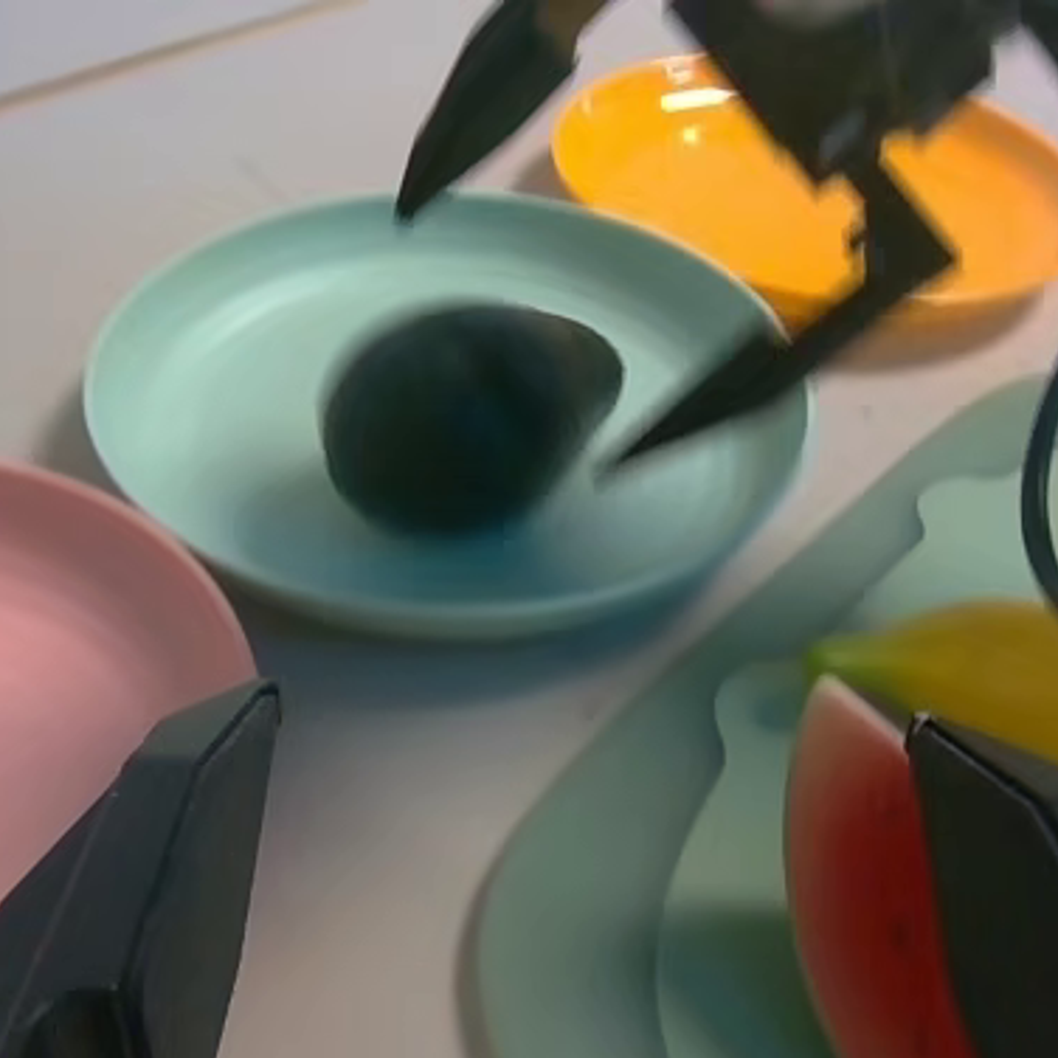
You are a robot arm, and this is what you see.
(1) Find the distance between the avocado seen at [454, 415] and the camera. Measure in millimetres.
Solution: 246
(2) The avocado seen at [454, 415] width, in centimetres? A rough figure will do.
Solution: 6
